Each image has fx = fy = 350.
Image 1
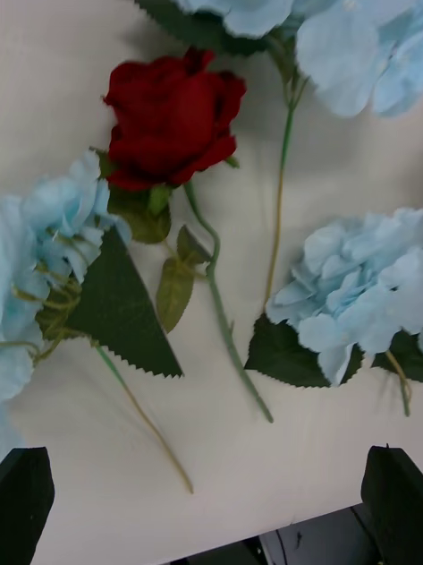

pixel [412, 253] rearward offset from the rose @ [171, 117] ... 6 cm
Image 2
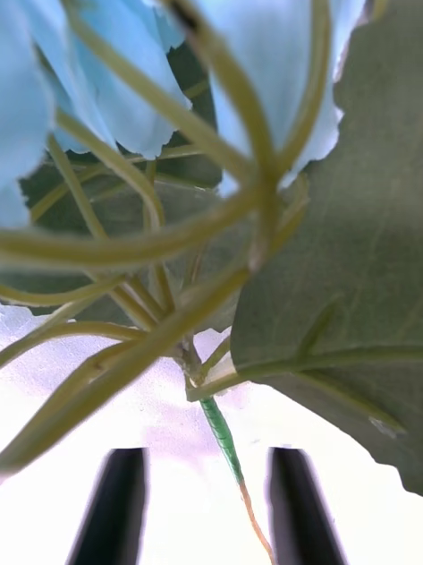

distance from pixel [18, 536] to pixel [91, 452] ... 6 cm
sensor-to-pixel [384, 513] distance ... 14 cm
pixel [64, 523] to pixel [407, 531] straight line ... 15 cm
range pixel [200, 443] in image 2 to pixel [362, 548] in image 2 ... 10 cm
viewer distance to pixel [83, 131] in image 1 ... 23 cm
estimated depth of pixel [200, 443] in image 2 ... 12 cm
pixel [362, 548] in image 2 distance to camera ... 15 cm
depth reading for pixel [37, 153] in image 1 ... 22 cm
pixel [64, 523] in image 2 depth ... 14 cm
